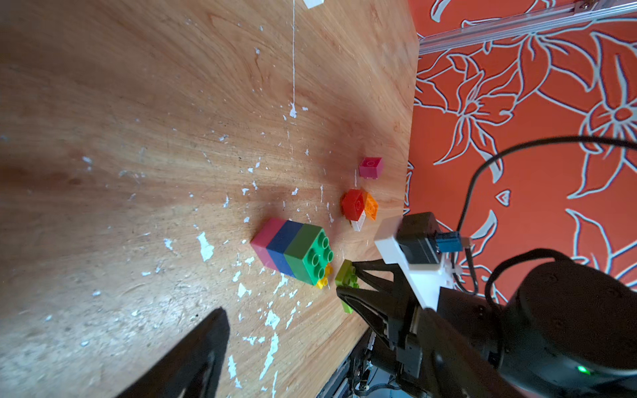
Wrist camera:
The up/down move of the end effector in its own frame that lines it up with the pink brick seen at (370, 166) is 4.1 cm down.
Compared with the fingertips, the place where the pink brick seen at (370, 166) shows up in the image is higher.
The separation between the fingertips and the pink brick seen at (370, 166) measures 29.6 cm.
